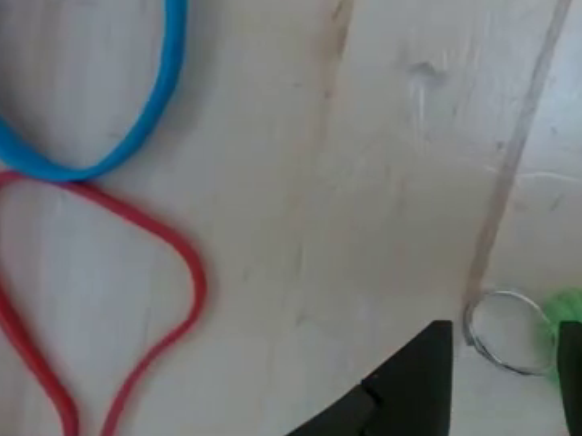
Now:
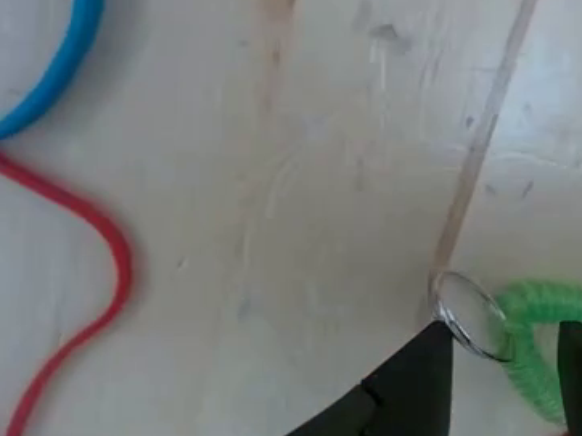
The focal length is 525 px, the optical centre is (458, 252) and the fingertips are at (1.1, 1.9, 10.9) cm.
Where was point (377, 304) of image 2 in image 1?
[417, 314]
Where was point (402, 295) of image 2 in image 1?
[441, 305]
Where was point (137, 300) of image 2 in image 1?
[211, 309]
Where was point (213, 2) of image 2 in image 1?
[273, 51]
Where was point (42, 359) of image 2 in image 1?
[131, 364]
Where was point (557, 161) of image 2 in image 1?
[581, 178]
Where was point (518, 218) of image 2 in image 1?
[548, 231]
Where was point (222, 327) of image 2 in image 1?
[282, 335]
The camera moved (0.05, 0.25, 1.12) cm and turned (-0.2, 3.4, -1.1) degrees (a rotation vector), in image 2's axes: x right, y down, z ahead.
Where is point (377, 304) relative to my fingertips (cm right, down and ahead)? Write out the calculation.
In image 1: (417, 314)
Lens distortion: small
Without the rotation = (417, 314) rotated by (0.2, -3.4, 1.1) degrees = (384, 311)
Disparity in x = 384 - 377 = 7 px, too small to triangulate
Estimated depth ≈ 11.5 cm
Right of the camera = (x - centre x) * depth / focal length = (377 - 458) * 11.5 / 525 = -1.8 cm
Down from the camera = (y - centre y) * depth / focal length = (304 - 252) * 11.5 / 525 = 1.1 cm
Offset = (right, down, depth) - fingertips = (-1.8, 1.1, 11.5) - (1.1, 1.9, 10.9) = (-2.9, -0.8, 0.6) cm
Between the fingers? maybe
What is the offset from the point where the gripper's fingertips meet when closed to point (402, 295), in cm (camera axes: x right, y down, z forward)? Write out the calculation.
In image 1: (441, 305)
Lens distortion: small
Without the rotation = (441, 305) rotated by (0.2, -3.4, 1.1) degrees = (409, 303)
Disparity in y = 303 - 295 = 8 px, too small to triangulate
Estimated depth ≈ 11.6 cm
Right of the camera = (x - centre x) * depth / focal length = (402 - 458) * 11.6 / 525 = -1.2 cm
Down from the camera = (y - centre y) * depth / focal length = (295 - 252) * 11.6 / 525 = 1.0 cm
Offset = (right, down, depth) - fingertips = (-1.2, 1.0, 11.6) - (1.1, 1.9, 10.9) = (-2.3, -0.9, 0.7) cm
Between the fingers? maybe
